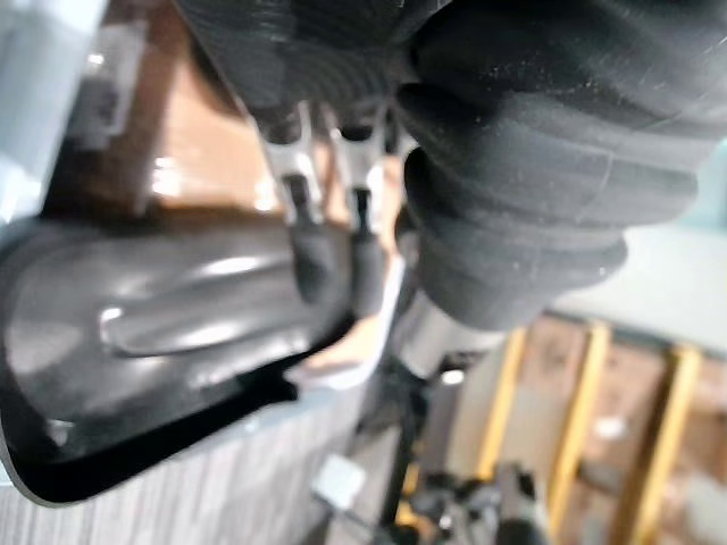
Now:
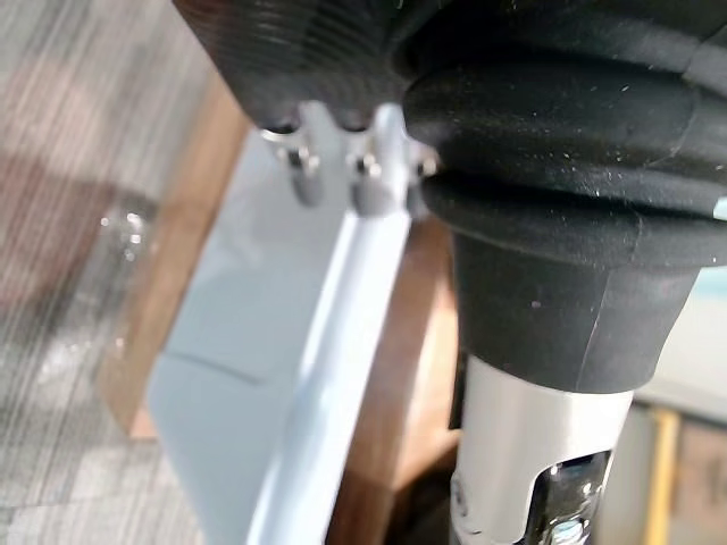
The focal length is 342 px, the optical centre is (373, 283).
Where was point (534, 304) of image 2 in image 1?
moved
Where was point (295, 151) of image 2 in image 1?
moved
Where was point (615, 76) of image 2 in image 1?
on the gripper
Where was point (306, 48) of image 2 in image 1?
on the gripper
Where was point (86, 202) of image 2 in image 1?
out of view
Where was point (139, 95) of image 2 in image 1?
out of view
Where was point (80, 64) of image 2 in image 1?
out of view
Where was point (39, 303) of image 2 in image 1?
out of view
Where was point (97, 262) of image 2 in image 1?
out of view
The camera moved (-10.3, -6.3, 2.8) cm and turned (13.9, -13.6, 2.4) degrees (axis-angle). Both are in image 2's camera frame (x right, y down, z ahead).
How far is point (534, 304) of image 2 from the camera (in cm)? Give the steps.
Same point in image 1: it moved, so can't triangulate
Depth by eye ≈ 7.4 cm
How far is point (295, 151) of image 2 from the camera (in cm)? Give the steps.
Same point in image 1: it moved, so can't triangulate
Depth by eye ≈ 12.9 cm
